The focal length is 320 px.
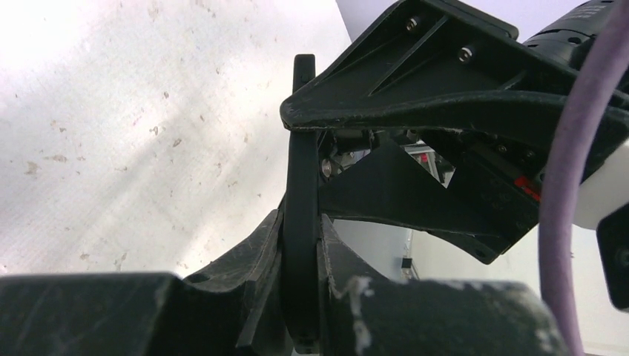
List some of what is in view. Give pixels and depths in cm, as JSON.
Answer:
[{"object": "thin black strip", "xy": [300, 185], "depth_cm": 12.3}]

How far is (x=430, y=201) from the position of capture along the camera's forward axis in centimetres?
19.3

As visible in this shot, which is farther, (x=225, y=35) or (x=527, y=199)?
(x=225, y=35)

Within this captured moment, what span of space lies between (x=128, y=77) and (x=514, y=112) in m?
0.280

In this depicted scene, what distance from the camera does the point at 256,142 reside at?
0.398 m

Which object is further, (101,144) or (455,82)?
(101,144)

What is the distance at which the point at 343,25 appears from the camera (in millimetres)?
668

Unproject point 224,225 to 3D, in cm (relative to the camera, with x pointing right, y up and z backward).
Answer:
(-9.4, -4.6, -34.2)

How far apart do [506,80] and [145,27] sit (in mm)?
292

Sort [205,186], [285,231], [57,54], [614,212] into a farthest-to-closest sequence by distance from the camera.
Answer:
1. [205,186]
2. [57,54]
3. [614,212]
4. [285,231]

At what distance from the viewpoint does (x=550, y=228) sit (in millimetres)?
81

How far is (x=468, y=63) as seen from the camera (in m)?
0.132

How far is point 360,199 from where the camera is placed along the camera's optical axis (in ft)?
0.635

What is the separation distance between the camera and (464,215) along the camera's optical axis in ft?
0.613

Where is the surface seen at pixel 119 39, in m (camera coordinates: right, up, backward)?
(-0.159, 0.117, -0.261)

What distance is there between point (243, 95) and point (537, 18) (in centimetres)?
58.7

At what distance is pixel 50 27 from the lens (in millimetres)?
221
